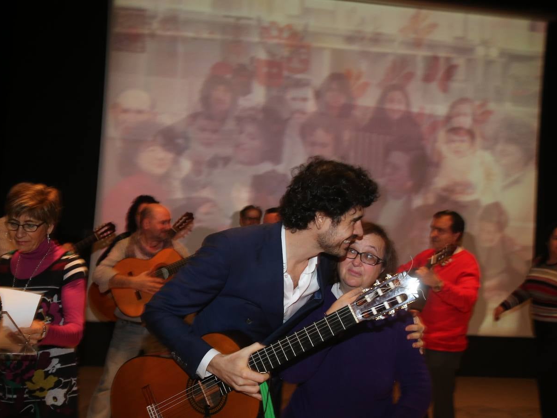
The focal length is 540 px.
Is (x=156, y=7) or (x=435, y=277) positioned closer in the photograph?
(x=435, y=277)

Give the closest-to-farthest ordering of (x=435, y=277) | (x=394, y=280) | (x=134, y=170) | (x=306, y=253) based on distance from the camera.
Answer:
(x=394, y=280) → (x=306, y=253) → (x=435, y=277) → (x=134, y=170)

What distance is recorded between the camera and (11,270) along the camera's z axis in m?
2.57

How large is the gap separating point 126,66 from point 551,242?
450 centimetres

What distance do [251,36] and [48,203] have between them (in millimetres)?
4016

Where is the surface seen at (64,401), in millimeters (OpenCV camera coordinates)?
(-984, 884, 2504)

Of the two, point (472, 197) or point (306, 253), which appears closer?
point (306, 253)

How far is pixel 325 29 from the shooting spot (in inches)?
241

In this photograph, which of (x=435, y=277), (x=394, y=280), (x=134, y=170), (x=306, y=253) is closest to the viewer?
(x=394, y=280)

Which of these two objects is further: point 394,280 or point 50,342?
point 50,342

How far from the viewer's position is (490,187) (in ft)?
21.0

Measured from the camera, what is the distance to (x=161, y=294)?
210 centimetres

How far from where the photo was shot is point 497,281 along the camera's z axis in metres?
6.36

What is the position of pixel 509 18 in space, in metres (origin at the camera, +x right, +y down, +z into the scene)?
(2.73, -2.25, 6.43)

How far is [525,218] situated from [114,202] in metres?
4.72

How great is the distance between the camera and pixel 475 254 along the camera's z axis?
20.8 feet

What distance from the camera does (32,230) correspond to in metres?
2.49

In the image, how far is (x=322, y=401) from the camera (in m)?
2.13

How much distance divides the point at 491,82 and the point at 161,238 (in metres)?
4.37

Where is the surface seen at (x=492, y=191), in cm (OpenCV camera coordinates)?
(251, -21, 640)

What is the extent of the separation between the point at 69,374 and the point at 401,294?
5.32 feet

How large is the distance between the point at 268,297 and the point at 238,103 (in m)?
4.15

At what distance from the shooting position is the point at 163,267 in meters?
4.33
